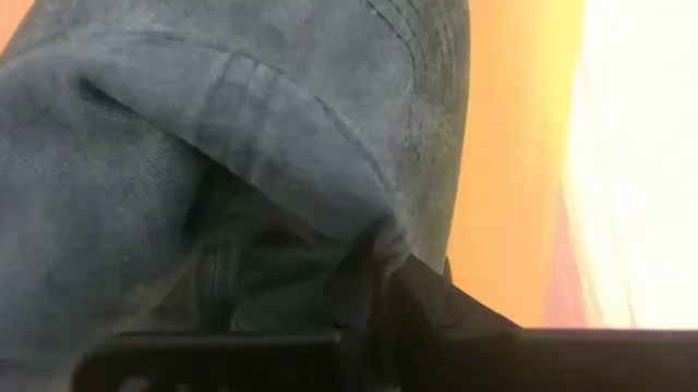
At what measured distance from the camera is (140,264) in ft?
0.265

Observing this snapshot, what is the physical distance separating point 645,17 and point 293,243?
19.7cm

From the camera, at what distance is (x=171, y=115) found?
7.5 centimetres

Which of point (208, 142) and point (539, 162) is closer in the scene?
point (208, 142)

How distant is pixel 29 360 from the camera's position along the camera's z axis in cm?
8.1

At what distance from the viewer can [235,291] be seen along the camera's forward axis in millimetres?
92

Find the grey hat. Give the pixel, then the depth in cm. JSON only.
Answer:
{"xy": [327, 163], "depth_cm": 8.1}

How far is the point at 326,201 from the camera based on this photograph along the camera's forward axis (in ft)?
0.270

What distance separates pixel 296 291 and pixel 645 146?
18.0 cm

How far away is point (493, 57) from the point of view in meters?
0.151

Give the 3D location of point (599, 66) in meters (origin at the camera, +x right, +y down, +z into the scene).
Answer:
(0.118, -0.061, 0.162)

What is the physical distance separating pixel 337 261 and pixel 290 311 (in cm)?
1.8

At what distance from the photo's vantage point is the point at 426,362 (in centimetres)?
6.5

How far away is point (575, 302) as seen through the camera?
0.539 feet

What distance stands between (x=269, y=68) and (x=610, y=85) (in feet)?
0.543

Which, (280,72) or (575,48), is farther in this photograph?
(575,48)

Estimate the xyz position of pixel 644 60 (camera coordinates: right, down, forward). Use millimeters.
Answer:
(141, -65, 165)
